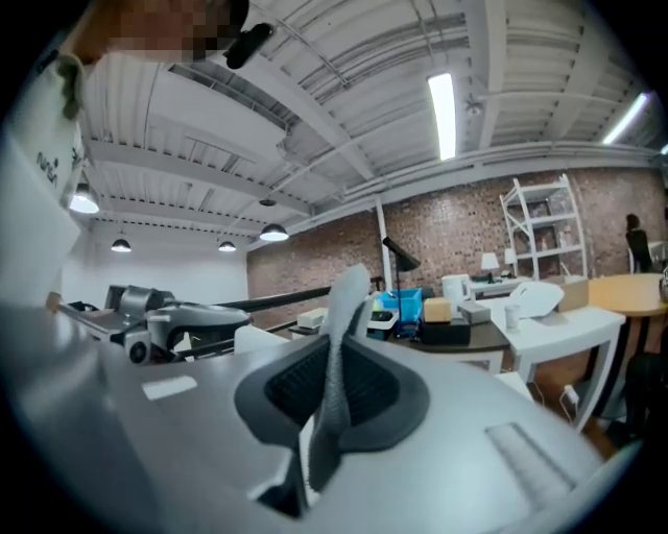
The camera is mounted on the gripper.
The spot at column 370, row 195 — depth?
2.89 meters.

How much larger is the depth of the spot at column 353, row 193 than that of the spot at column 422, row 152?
0.73 meters.

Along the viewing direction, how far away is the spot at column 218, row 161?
1.86 meters.

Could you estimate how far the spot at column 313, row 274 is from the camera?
3.79 meters.

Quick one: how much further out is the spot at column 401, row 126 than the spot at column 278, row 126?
0.36 meters.

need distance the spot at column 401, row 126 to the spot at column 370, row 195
1.37 meters.

